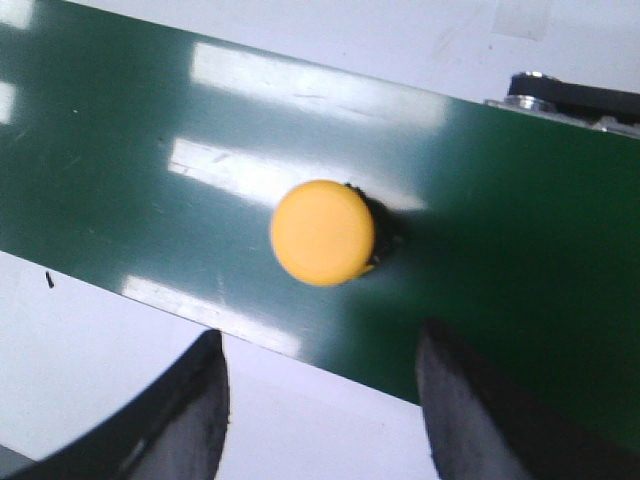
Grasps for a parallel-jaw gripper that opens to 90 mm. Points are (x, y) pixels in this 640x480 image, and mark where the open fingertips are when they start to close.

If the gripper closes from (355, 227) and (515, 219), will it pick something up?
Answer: No

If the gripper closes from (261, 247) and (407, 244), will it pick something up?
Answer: Yes

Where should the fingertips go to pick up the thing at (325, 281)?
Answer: [[325, 160], [337, 300]]

